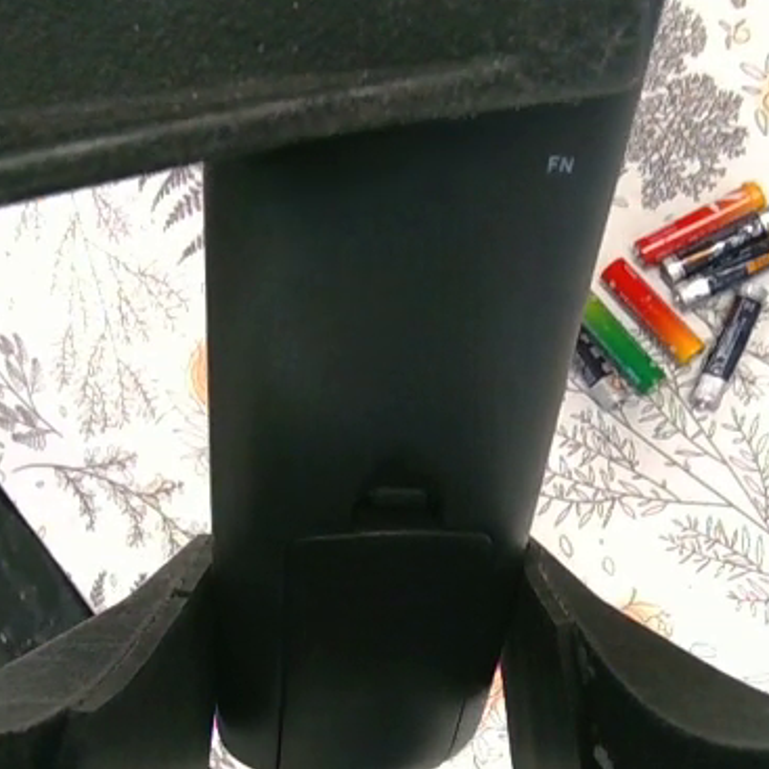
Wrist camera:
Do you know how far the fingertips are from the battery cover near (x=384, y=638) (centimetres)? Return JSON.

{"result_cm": 3.3}

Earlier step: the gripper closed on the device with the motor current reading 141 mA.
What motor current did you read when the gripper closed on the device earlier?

The motor current reading was 141 mA.

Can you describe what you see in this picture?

A long black device with a closed compartment cover is between the dark gripper fingers, above a white surface with botanical drawings and a loose pile of batteries on the right.

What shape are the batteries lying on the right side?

They are cylindrical.

